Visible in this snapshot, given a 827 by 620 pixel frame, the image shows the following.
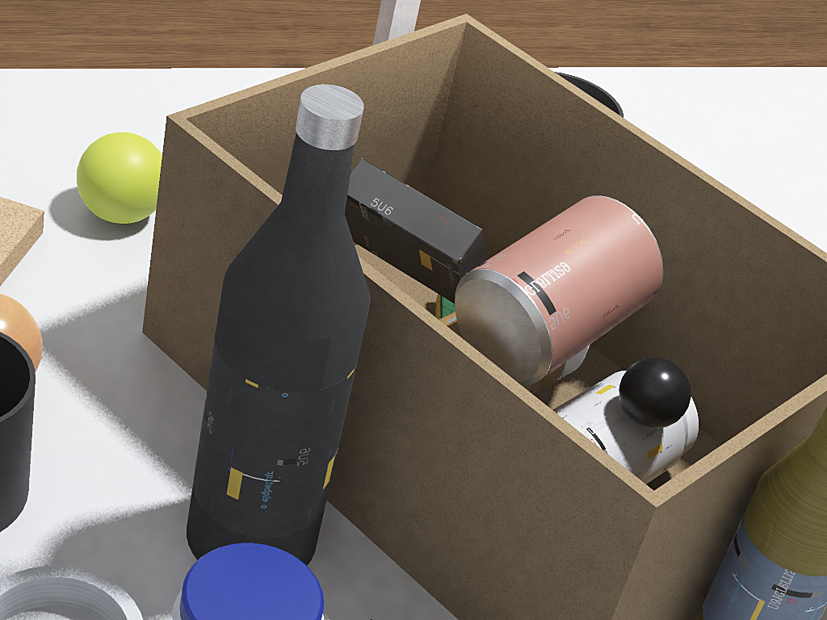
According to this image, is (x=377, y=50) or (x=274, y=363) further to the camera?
(x=377, y=50)

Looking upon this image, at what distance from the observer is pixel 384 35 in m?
2.23

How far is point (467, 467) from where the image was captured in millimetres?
893

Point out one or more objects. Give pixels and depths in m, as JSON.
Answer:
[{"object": "box", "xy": [411, 230], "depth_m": 0.982}, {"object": "ball", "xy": [120, 177], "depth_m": 1.124}]

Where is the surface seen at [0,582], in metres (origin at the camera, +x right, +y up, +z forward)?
(-0.218, -0.144, 0.875)

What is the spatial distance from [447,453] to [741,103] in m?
0.68

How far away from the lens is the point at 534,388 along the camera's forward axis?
3.352 feet

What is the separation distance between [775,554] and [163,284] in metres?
0.42

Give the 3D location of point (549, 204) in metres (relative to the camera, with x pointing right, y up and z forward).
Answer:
(0.093, 0.072, 1.137)

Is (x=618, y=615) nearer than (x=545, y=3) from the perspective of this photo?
Yes

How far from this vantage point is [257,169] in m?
1.06

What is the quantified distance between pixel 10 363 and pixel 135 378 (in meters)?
0.13

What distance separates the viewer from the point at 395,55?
3.591ft

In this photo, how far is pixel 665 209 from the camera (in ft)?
3.50

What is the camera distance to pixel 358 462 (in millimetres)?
962

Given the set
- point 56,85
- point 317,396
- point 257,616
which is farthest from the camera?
point 56,85

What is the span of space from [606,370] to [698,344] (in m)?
0.08

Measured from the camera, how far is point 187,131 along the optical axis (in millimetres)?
969
